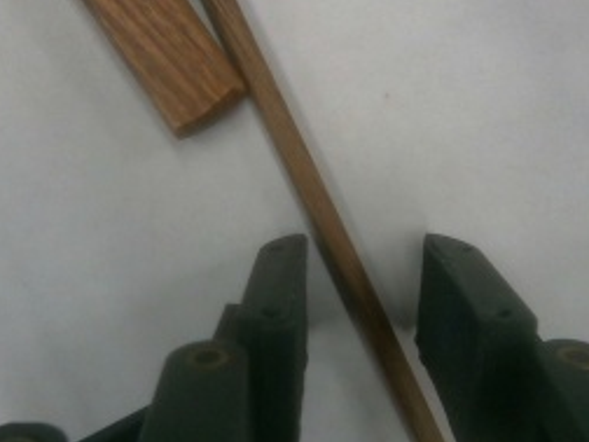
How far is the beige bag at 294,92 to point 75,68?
I don't see the beige bag anywhere in the frame.
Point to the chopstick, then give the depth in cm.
328,235, 10.9 cm
